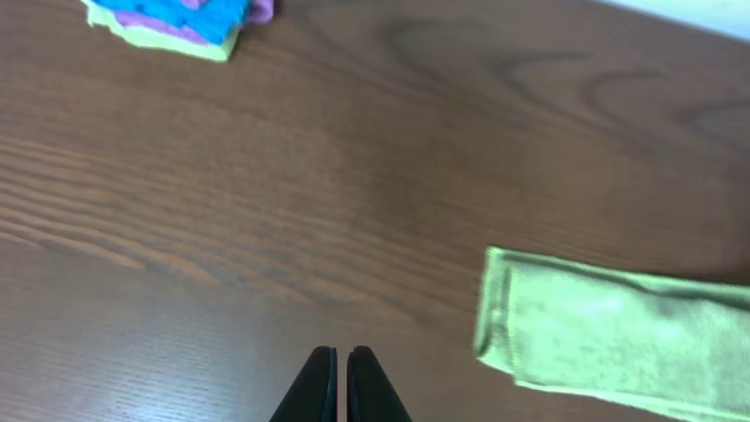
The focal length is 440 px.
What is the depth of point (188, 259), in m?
0.346
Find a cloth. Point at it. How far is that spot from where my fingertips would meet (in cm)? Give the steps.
Where the fingertips would meet: at (335, 367), depth ≈ 9.5 cm
Cloth: at (644, 340), depth ≈ 37.8 cm
Ahead = object depth - fingertip depth = 37.8 - 9.5 = 28.3 cm
Right of the fingertips ≈ 26.9 cm
Down from the fingertips ≈ 7.8 cm
Distance = √(ahead² + right² + down²) = √(28.3² + 26.9² + 7.8²) = 39.8 cm
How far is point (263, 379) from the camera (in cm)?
33.6
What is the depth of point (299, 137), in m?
0.376
